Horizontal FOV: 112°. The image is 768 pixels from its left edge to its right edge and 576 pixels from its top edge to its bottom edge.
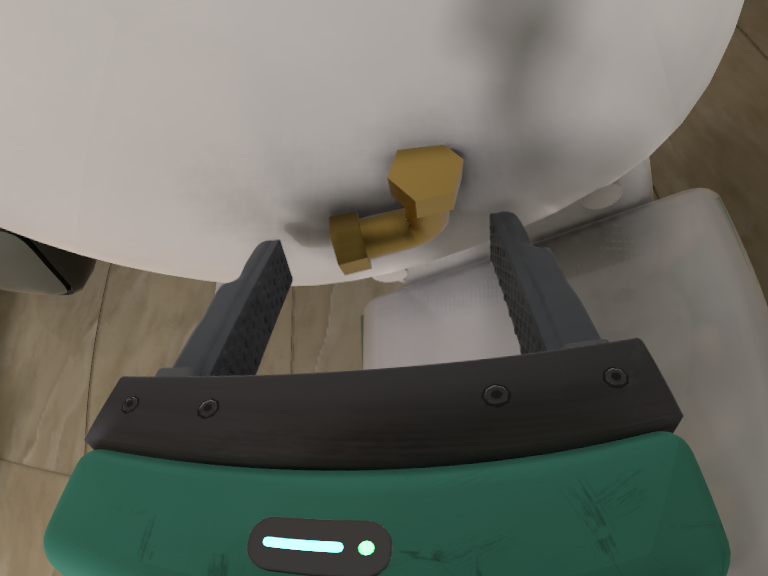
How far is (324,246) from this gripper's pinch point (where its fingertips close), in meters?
0.047

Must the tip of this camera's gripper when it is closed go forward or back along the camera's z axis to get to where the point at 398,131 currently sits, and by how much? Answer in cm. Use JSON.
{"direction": "back", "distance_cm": 3.3}

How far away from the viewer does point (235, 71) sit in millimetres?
91

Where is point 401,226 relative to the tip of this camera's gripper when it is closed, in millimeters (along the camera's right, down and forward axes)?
(6, -9, 4)

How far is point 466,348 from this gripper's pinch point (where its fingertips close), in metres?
0.164

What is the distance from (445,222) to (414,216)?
1.6cm

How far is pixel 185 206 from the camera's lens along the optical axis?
0.146m

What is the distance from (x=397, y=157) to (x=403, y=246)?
4.3cm

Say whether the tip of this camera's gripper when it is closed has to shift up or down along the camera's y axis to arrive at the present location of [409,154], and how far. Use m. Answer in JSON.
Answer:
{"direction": "up", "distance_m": 0.029}

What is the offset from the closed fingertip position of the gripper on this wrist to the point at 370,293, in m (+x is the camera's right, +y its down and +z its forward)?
(-0.023, 0.025, 0.488)

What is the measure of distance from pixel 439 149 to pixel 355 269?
0.208 ft

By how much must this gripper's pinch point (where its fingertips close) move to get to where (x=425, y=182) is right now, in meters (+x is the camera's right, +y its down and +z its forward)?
(0.013, -0.018, -0.029)

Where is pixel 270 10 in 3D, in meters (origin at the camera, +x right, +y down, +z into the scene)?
(-0.027, -0.066, 0.075)

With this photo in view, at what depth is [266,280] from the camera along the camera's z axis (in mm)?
135

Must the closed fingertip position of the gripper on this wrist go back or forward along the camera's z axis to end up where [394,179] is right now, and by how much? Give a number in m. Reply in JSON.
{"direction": "back", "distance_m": 0.027}

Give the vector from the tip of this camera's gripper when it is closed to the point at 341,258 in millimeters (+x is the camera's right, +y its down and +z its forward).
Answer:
(-18, 4, 4)

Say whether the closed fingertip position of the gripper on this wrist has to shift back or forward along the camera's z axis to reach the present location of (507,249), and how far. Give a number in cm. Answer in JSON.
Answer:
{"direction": "back", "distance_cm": 3.4}

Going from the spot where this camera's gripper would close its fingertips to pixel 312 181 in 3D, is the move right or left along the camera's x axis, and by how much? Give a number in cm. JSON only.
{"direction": "left", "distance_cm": 2.7}

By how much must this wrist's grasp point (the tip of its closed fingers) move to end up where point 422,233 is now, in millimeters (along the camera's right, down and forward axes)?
(15, -6, 3)

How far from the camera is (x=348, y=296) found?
0.625m
